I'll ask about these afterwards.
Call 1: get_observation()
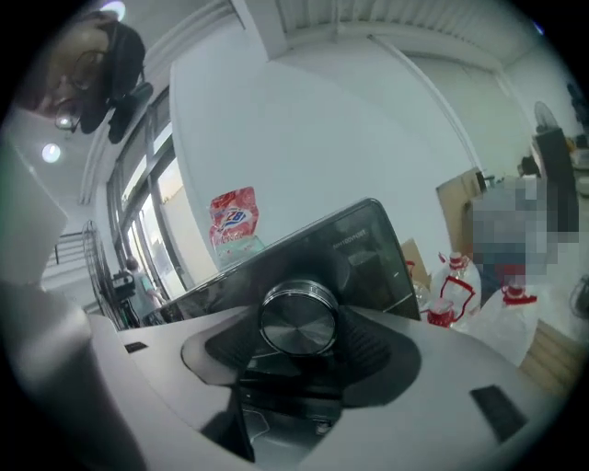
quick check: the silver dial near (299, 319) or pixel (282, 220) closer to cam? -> the silver dial near (299, 319)
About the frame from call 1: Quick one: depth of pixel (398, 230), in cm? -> approx. 86.6 cm
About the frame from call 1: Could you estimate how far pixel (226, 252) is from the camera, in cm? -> approx. 41.0 cm
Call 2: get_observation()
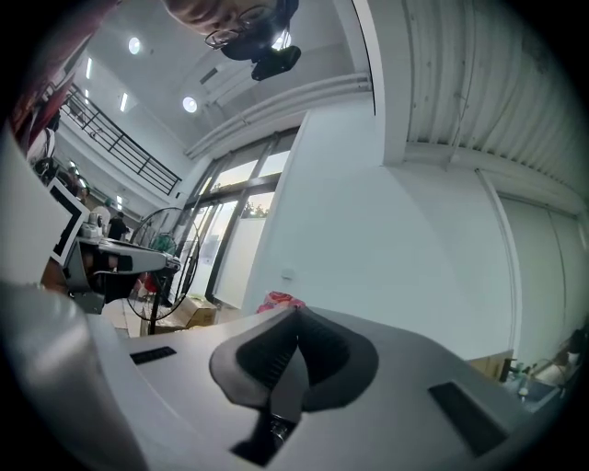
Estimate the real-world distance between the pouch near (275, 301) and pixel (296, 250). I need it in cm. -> approx. 66.8 cm
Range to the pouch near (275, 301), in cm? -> approx. 64.3 cm
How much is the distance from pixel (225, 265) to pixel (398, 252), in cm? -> approx. 227.5 cm
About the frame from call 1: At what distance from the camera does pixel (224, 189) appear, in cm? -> approx. 100.8 cm
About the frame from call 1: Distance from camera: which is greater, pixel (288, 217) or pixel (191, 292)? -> pixel (288, 217)
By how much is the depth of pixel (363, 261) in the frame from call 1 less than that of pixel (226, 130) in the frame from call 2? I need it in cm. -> 341.0 cm
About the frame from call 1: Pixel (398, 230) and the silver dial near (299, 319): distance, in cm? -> approx. 106.4 cm
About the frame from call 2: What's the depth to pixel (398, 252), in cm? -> approx. 95.1 cm
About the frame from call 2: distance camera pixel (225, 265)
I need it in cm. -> approx. 206.8 cm
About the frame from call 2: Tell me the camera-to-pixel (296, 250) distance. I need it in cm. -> approx. 127.6 cm
